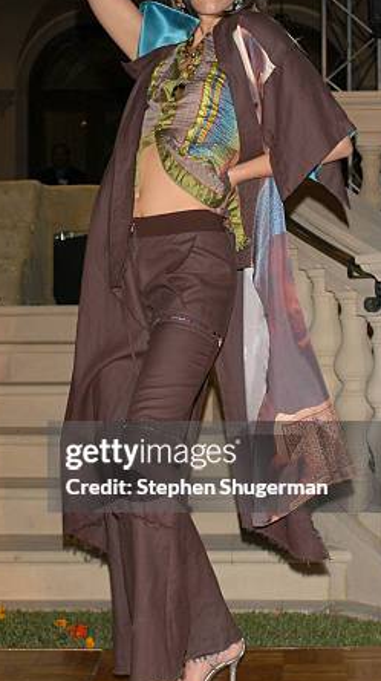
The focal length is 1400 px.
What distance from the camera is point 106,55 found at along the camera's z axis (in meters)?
21.1

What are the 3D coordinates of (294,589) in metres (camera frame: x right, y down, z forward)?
(0.36, 0.85, 4.84)

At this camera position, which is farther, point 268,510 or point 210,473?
point 210,473

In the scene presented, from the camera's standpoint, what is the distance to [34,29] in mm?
19755

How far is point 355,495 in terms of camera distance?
16.8ft

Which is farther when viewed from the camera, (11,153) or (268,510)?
(11,153)

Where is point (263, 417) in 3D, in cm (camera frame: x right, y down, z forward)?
(18, 19, 349)

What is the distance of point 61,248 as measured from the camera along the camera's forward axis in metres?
8.63

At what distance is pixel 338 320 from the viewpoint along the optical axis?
17.7 feet

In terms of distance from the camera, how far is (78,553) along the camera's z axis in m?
4.92

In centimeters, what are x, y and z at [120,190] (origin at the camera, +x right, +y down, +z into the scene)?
(-17, -36, 335)

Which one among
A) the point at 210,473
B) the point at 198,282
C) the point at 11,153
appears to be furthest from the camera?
the point at 11,153

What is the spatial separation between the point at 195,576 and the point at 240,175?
3.15 ft

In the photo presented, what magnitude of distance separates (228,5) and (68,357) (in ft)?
10.3

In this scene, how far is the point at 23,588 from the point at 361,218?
1782mm

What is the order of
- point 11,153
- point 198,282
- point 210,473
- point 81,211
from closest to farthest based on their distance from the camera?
point 198,282 < point 210,473 < point 81,211 < point 11,153

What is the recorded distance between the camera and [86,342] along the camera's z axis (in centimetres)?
342

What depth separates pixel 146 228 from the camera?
10.8ft

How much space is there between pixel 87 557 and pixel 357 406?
110 cm

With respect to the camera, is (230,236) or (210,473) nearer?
(230,236)

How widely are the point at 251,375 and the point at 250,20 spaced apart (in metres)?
0.86

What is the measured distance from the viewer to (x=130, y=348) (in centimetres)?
337

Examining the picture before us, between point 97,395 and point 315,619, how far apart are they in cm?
162
